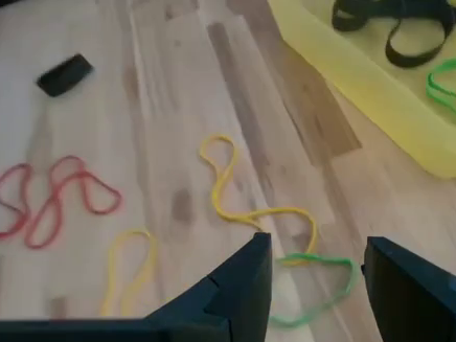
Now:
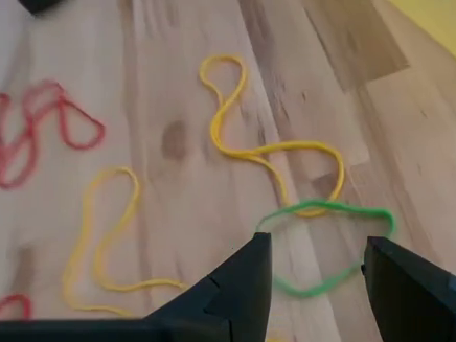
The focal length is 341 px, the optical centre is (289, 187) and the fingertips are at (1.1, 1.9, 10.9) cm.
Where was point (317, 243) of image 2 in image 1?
[299, 286]
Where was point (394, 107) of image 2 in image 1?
[351, 178]
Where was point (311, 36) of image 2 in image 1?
[287, 121]
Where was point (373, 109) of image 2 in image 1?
[336, 180]
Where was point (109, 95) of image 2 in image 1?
[123, 167]
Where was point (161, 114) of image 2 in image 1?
[169, 184]
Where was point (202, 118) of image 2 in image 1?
[203, 188]
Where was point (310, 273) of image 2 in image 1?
[294, 308]
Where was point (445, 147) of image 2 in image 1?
[388, 210]
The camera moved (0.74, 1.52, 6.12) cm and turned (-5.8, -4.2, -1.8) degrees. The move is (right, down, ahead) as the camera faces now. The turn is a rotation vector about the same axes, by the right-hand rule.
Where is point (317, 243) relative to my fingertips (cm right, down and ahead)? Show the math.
In image 1: (299, 286)
Lens distortion: small
With the camera's turn undone = (299, 286) rotated by (5.8, 4.2, 1.8) degrees = (321, 251)
Shift in y = 251 - 243 = 8 px, too small to triangulate
Estimated depth ≈ 16.8 cm
Right of the camera = (x - centre x) × depth / focal length = (317 - 289) × 16.8 / 341 = 1.4 cm
Down from the camera = (y - centre y) × depth / focal length = (243 - 187) × 16.8 / 341 = 2.8 cm
From the fingertips = (right, down, depth) - fingertips = (1.4, 2.8, 16.8) - (1.1, 1.9, 10.9) = (0.3, 0.9, 5.9) cm
Would closing now pinch that exact spot? no
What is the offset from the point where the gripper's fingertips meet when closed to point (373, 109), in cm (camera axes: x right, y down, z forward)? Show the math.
In image 1: (336, 180)
Lens distortion: small
With the camera's turn undone = (336, 180) rotated by (5.8, 4.2, 1.8) degrees = (363, 147)
Shift in y = 147 - 109 = 38 px
Pixels from centre = 147 - 187 = -40 px
Depth = (focal length × move down - pixels from centre × move ahead) / shift = (341 × 1.52 - (-40) × 6.12) / 38 = (518.32 - (-244.8)) / 38 = 763.12 / 38 = 20.1 cm
Right of the camera = (x - centre x) × depth / focal length = (373 - 289) × 20.1 / 341 = 5.0 cm
Down from the camera = (y - centre y) × depth / focal length = (109 - 187) × 20.1 / 341 = -4.6 cm
From the fingertips = (right, down, depth) - fingertips = (5.0, -4.6, 20.1) - (1.1, 1.9, 10.9) = (3.9, -6.5, 9.2) cm
Would closing now pinch that exact spot? no
